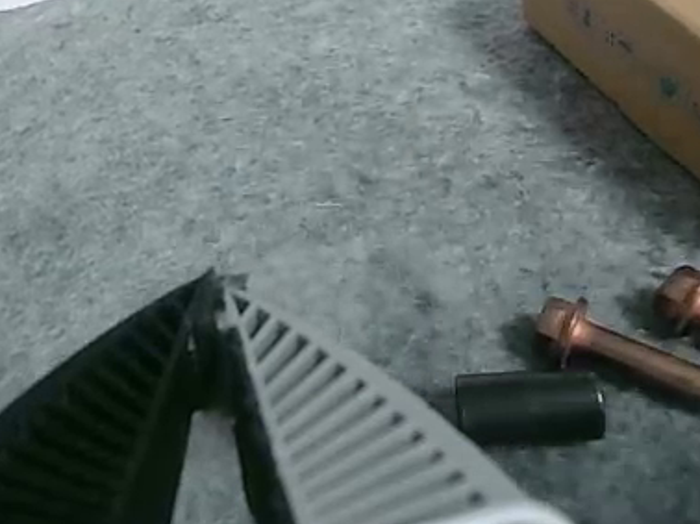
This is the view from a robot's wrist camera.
1. What distance is the sleeve at <528, 408> from the camera at? A rough figure will do.
8 inches
